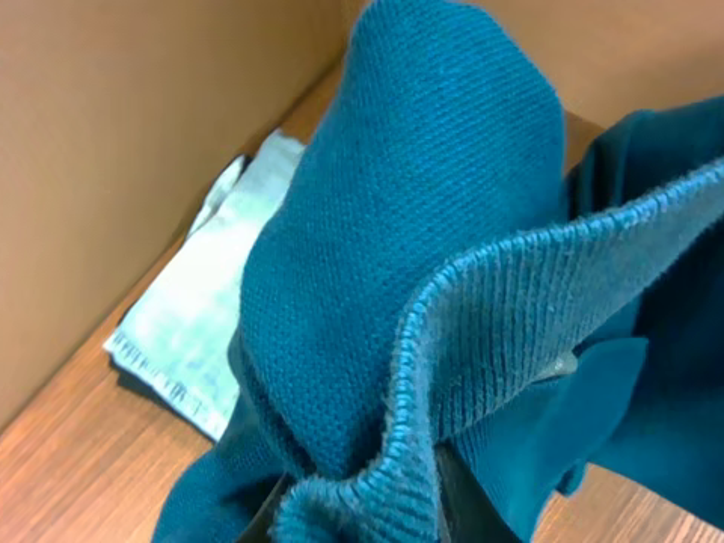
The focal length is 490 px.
Input: In terms of distance from the camera, does point <611, 483> exceed the blue garment located at <404, 243>? Return a boolean.
Output: true
Input: how far apart point <225, 317> and the blue garment located at <404, 243>
Tell me briefly.
Output: 33.8cm or so.
Input: Is point <225, 317> located more distant from the camera compared to point <421, 58>? Return a boolean.
Output: true
Input: Measure the straight-line distance from the denim located at <186, 340> to the brown wall located at <59, 151>. Tell me briefly.
Output: roughly 16.5cm
Input: Is point <104, 417> in front of point <124, 64>, as seen from the camera? Return a boolean.
Output: false
Input: Find the real distance, not the image one, between point <611, 483> and point <570, 62>. Tell me briefly.
Output: ~37.2cm
Input: So how far away from us is the brown wall located at <59, 151> in this picture? Tell me briefly.
Output: The depth is 35.9cm.
